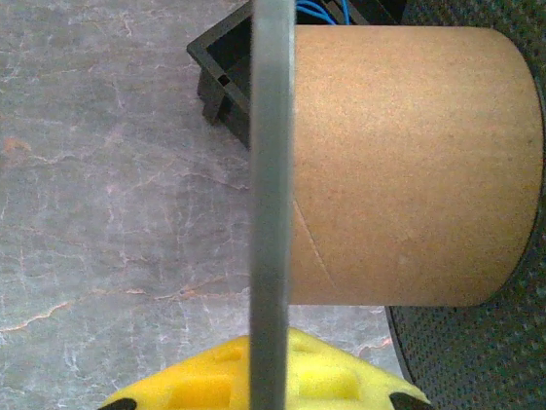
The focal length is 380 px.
### Depth of the surface at column 321, row 386 from the viewer? Roughly is fine. Use a full sentence.
The distance between the lens and the surface at column 321, row 386 is 7 centimetres.

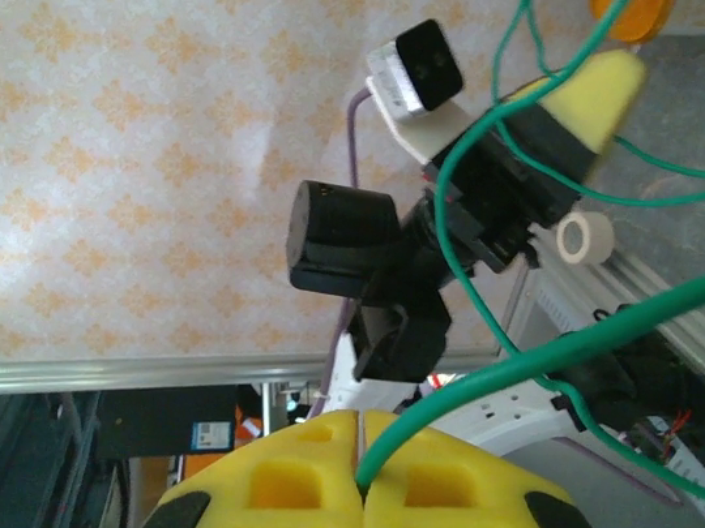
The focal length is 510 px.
### Depth of the surface at column 85, row 269 from the viewer? Roughly is fine. Use a full sentence.
The distance between the lens and the surface at column 85, row 269 is 70 centimetres.

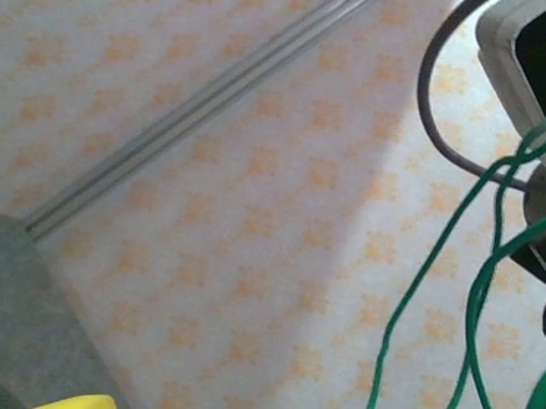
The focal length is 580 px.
### Depth of the surface at column 512, row 0 from the viewer? Roughly is fine. Use a full sentence.
The distance between the lens and the surface at column 512, row 0 is 15 centimetres.

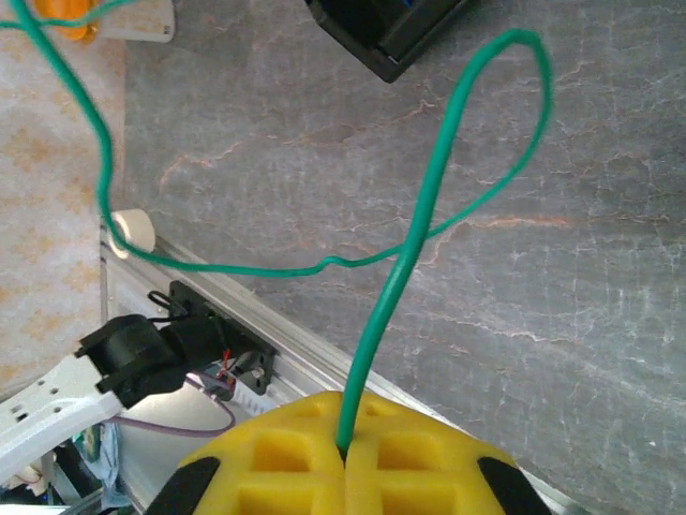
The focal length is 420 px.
### Depth of the surface at column 549, row 166 from the viewer? Roughly is fine. Use a full sentence.
The distance between the lens and the surface at column 549, row 166 is 27 centimetres.

